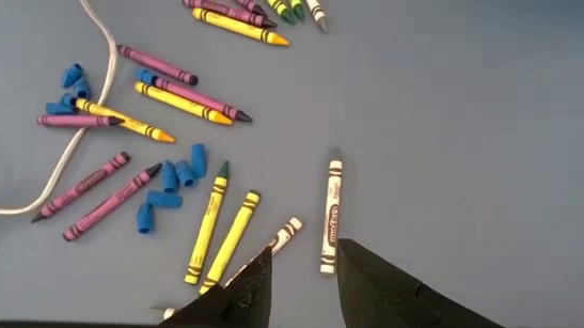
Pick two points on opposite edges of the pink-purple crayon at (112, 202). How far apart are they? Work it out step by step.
True size ≈ 9.2 cm
Endpoints: (65, 239), (161, 164)
Apparent size = √((161 - 65)² + (239 - 164)²) = 122 px
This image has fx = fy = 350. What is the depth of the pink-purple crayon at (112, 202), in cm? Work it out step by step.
Depth = focal length · true size / apparent size = 350 · 9.2 / 122 = 26.4 cm
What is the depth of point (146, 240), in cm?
25.6
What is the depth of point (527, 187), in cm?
22.5
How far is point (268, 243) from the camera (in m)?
0.241
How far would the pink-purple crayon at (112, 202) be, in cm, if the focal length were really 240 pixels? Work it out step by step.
Depth = focal length · true size / apparent size = 240 · 9.2 / 122 = 18.1 cm
